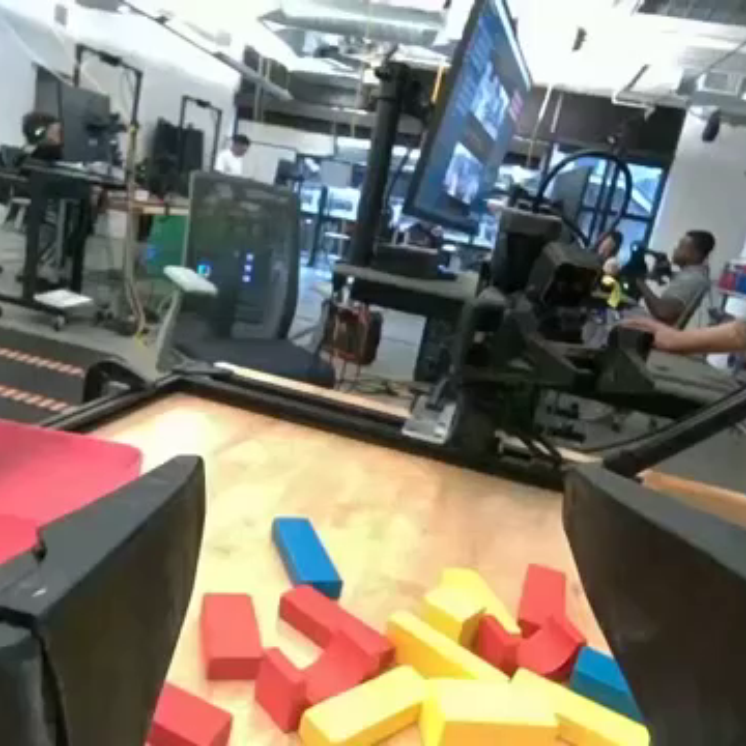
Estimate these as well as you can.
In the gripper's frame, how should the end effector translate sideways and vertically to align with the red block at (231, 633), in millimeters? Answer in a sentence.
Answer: The in-plane displacement from the gripper axis to the red block at (231, 633) amounts to 71 mm left and 213 mm down.
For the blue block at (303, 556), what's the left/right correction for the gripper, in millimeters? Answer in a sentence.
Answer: Compared with the fingertips, the blue block at (303, 556) sits off to the side by 34 mm left.
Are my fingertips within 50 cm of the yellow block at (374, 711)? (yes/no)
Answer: Yes.
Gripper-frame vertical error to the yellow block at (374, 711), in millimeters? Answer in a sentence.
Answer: For the arm to point straight at the yellow block at (374, 711), its up/down shift in the end effector's frame is 221 mm down.
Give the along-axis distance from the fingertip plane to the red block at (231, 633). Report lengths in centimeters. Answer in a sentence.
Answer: Ignoring sideways offset, the red block at (231, 633) is ahead of the fingertips along the gripper's pointing direction by 21.5 cm.
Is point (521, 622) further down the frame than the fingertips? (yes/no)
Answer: Yes.
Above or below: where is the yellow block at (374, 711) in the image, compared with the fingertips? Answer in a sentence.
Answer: In the image, the yellow block at (374, 711) is below the fingertips.
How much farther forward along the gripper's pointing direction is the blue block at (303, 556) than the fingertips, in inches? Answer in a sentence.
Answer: The approach depth from the fingertips to the blue block at (303, 556) is about 12.2 in.
